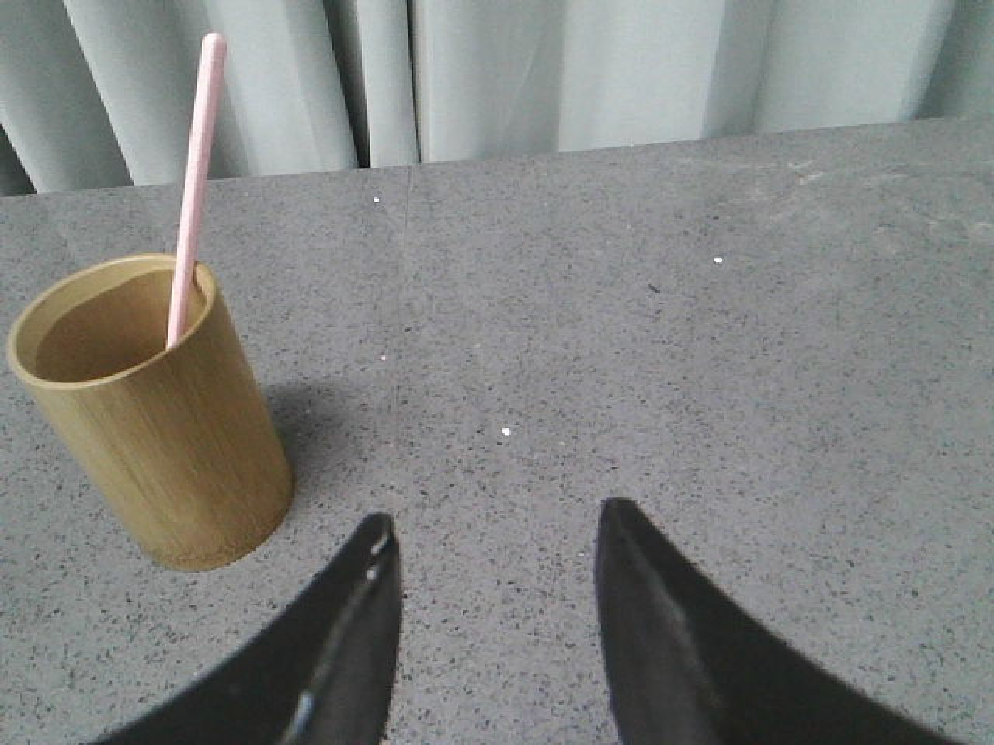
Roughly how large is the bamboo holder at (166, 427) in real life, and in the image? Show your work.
True size: about 14.6 cm
Edge pixels: (78, 274), (265, 539)
Size in pixels = sqrt((265 - 78)^2 + (539 - 274)^2) = 324 px
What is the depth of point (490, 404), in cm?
43.4
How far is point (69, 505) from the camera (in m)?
0.40
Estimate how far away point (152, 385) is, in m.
0.28
